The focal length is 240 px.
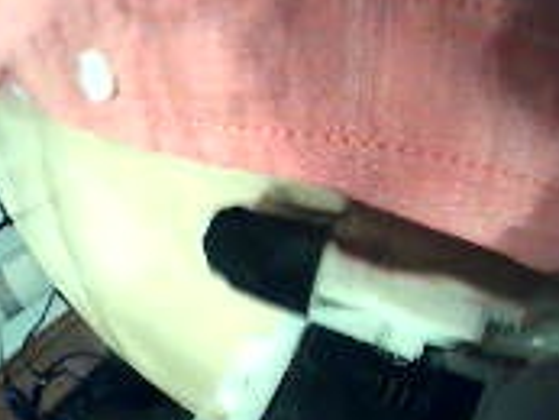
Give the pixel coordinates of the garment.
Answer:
(340, 11)

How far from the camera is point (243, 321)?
8.6cm

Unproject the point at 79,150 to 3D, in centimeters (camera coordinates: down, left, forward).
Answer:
(-2.6, 8.9, 8.7)

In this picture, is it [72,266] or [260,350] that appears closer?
[260,350]

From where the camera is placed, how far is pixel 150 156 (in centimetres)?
6.8

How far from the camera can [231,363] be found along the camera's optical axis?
0.359ft

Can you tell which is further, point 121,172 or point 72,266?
point 72,266

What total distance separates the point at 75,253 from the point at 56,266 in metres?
0.136

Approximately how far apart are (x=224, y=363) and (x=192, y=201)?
9.3cm

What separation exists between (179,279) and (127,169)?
1.84 inches

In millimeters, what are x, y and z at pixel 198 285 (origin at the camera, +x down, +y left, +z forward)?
(29, 30, 87)

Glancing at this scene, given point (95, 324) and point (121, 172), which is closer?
point (121, 172)

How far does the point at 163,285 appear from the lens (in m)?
0.101

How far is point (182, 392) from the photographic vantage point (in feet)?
0.652

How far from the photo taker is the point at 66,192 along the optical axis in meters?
0.111

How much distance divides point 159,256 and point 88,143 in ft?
0.183

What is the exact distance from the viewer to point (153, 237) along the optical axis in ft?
0.283

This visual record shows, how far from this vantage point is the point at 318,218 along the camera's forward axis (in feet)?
0.178
